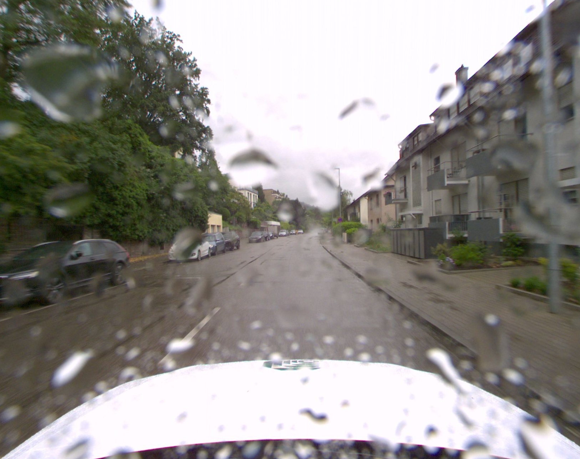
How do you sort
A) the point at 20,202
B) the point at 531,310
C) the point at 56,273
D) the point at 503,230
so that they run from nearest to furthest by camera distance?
1. the point at 531,310
2. the point at 56,273
3. the point at 20,202
4. the point at 503,230

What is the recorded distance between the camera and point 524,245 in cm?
1421

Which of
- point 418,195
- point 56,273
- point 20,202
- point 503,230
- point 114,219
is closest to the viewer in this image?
point 56,273

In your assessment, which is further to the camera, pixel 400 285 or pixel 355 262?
pixel 355 262

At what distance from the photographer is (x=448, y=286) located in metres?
8.72

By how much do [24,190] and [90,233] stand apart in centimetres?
811

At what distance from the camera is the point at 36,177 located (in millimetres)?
10799

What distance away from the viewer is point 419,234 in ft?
50.8

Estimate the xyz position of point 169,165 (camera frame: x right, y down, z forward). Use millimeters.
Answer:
(-8701, -4542, 24975)

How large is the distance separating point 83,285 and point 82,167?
254 inches

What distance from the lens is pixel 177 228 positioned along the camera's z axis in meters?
28.0

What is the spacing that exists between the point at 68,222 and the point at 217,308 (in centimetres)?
1212

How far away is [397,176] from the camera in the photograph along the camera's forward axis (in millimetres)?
32930

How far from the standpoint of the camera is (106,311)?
7184 millimetres

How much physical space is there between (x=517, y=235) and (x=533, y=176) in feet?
7.97

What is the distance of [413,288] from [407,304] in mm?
1812

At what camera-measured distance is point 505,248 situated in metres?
13.0

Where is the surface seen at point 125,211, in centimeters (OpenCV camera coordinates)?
(-924, -102, 1937)

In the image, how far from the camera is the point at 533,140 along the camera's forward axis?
1346 centimetres

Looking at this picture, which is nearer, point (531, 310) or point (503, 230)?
point (531, 310)

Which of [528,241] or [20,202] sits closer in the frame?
[20,202]

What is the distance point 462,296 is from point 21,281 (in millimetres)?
9651

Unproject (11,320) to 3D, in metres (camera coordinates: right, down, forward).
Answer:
(-5.81, 1.88, 7.16)
